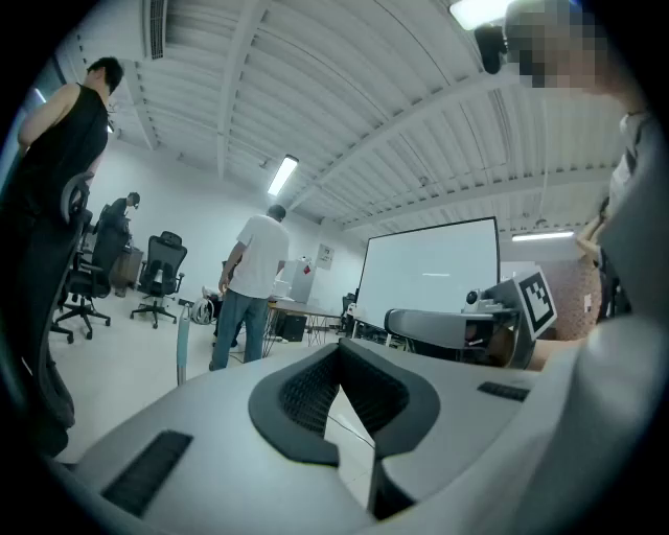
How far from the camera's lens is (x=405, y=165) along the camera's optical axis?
188.8cm

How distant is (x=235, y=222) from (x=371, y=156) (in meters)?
2.83

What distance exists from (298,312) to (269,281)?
1.872ft

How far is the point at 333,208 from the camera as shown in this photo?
3589mm

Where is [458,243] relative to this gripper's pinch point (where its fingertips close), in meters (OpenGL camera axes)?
(0.848, 0.198, -0.834)

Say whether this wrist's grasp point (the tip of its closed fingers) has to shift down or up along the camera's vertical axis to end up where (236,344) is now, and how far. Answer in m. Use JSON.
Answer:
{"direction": "down", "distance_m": 0.987}

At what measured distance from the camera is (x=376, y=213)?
131.47 inches

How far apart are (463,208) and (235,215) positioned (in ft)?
14.58

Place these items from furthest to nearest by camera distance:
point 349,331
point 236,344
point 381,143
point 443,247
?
point 349,331
point 236,344
point 381,143
point 443,247

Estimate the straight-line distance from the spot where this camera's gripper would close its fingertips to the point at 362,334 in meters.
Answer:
3.24

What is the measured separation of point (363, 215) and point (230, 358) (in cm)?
361.9

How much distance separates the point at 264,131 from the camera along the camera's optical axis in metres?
1.70

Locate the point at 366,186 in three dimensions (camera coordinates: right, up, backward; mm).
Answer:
(516, 1364, -2557)

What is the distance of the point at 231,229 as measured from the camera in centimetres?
283.1

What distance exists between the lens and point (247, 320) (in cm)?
136.8

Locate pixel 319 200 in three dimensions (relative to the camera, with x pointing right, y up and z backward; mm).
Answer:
(-386, 1429, -3324)

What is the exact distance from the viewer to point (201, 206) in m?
2.44

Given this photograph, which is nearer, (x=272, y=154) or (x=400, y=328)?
(x=400, y=328)

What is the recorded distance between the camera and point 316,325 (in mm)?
3785

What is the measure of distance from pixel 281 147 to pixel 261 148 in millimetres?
364

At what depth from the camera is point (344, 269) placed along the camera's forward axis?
4434 mm

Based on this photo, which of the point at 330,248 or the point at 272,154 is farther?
the point at 330,248

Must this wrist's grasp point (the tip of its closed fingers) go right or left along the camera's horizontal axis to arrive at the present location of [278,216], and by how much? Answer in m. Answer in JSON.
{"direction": "left", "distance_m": 0.595}

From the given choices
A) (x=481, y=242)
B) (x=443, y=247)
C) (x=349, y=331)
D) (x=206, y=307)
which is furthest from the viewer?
(x=349, y=331)

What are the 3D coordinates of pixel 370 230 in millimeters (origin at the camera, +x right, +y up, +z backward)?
(931, 943, -4227)

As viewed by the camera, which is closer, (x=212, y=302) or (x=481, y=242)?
(x=481, y=242)

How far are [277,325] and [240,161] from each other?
312.9cm
